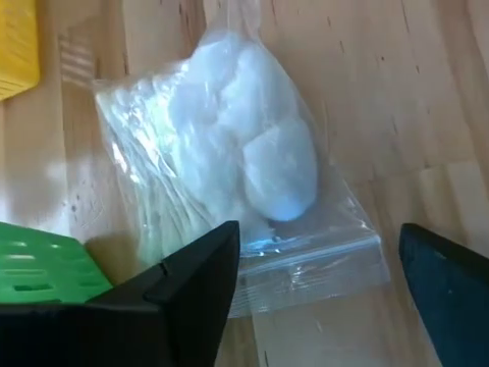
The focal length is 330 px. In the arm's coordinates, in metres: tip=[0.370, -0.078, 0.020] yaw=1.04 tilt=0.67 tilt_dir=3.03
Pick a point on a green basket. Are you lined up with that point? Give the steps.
Green basket: at (26, 265)
Where the gripper would land if lowered vertically: (324, 245)
Gap right in the picture ~ -0.100 m
Gap up in the picture ~ -0.007 m
Picture right, in the arm's axes = (cos(yaw), sin(yaw)) = (cos(1.04), sin(1.04)) = (0.506, 0.862)
Picture up, in the arm's axes = (-sin(yaw), cos(yaw)) = (-0.862, 0.506)
Move = gap right * picture right + gap up * picture up = -0.100 * (0.506, 0.862) + (-0.007) * (-0.862, 0.506) = (-0.045, -0.090) m
Target = tip + move = (0.370, -0.078) + (-0.045, -0.090) = (0.325, -0.168) m
Length of the move = sqrt((-0.045)**2 + (-0.090)**2) = 0.101 m
Lined up (within 0.02 m)? 0.101 >= 0.02, so no
